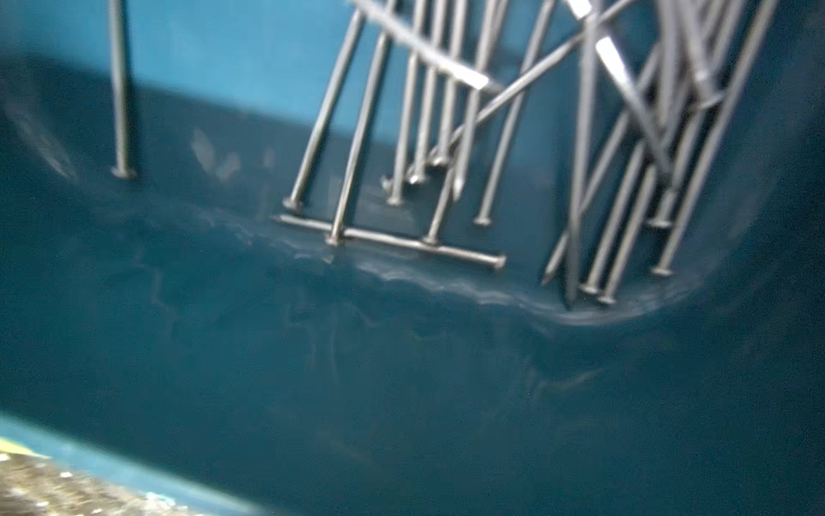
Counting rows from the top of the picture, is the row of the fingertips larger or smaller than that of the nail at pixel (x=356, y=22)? The row number is larger for the fingertips.
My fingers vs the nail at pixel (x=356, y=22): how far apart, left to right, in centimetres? 1.4 centimetres to the left.
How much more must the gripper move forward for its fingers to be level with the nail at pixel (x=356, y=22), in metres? About 0.030 metres along the axis.
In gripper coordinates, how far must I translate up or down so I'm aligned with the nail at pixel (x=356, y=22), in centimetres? Move 10.7 centimetres up.
